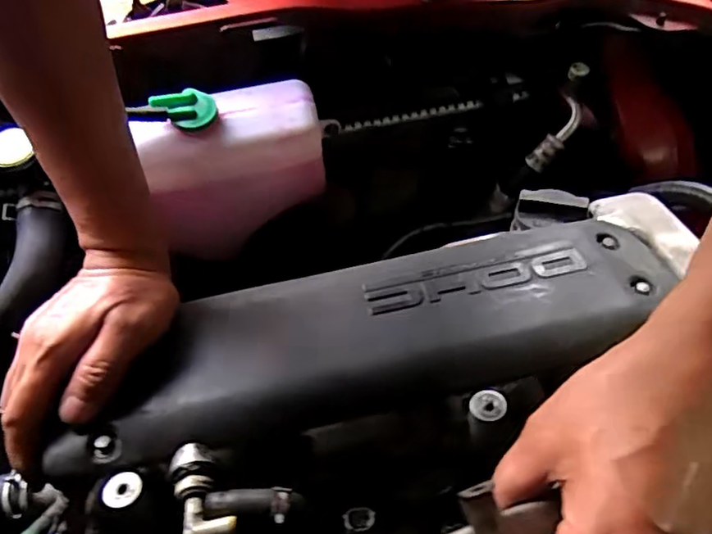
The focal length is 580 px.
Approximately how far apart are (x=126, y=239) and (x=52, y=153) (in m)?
0.065

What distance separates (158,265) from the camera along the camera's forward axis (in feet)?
1.253

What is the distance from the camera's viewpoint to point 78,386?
0.328 m

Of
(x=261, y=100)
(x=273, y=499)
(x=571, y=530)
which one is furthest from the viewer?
(x=261, y=100)

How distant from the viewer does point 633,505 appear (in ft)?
0.715

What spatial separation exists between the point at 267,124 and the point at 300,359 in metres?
0.241

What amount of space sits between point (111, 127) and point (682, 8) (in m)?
0.492

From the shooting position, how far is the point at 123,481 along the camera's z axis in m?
0.321

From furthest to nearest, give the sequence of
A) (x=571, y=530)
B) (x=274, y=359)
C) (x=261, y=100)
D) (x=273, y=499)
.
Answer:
(x=261, y=100) > (x=274, y=359) > (x=273, y=499) > (x=571, y=530)

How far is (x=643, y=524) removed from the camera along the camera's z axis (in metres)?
0.215

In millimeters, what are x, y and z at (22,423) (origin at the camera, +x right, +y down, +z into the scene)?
(-188, 89, 330)

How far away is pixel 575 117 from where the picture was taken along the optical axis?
562 mm

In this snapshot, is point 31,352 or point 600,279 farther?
point 600,279

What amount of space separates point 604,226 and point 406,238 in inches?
9.12

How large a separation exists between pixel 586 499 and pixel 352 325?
176mm

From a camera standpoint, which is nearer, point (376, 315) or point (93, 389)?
point (93, 389)

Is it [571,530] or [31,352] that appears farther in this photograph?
[31,352]

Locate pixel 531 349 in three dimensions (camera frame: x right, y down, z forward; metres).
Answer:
(0.105, 0.049, 0.350)

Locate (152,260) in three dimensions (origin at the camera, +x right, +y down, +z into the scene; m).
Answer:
(-0.132, -0.005, 0.379)

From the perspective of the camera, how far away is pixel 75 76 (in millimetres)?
346

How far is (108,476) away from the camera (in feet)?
1.060

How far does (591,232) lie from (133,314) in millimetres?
307

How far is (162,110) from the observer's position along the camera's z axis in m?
0.504
